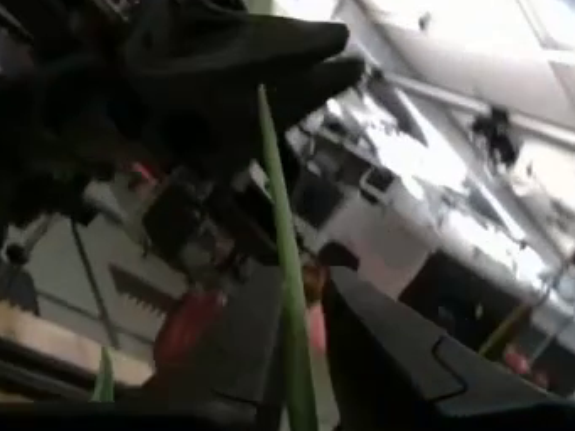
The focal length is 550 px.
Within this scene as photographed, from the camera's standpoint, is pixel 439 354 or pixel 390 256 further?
pixel 390 256

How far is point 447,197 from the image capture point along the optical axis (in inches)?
221.06

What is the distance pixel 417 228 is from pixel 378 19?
6.751ft

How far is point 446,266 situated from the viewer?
10.167 feet

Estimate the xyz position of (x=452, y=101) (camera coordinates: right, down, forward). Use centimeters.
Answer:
(105.4, -73.3, 355.0)

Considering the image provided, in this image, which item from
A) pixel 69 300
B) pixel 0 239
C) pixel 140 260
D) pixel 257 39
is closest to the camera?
pixel 257 39

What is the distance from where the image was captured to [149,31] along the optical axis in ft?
0.655

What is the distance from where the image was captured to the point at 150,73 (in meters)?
0.198

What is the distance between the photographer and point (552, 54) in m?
3.744

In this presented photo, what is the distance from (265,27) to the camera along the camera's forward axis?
0.664 ft

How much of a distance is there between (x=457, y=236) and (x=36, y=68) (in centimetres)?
565.0

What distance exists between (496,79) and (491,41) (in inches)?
19.08

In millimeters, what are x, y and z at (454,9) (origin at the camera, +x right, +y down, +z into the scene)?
(1229, -1532, 4058)

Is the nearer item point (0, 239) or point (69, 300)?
point (0, 239)

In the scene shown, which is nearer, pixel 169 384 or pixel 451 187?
pixel 169 384

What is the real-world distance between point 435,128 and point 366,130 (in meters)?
0.668

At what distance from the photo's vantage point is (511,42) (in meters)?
3.963

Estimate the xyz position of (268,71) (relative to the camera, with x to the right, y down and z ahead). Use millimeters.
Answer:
(-7, -54, 202)

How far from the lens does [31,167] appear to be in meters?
0.301

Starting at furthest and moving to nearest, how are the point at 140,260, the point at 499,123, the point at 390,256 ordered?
the point at 390,256 > the point at 140,260 > the point at 499,123

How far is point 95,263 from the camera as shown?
3393 mm

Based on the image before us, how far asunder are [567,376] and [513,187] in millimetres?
1803

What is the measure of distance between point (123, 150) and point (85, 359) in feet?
1.928
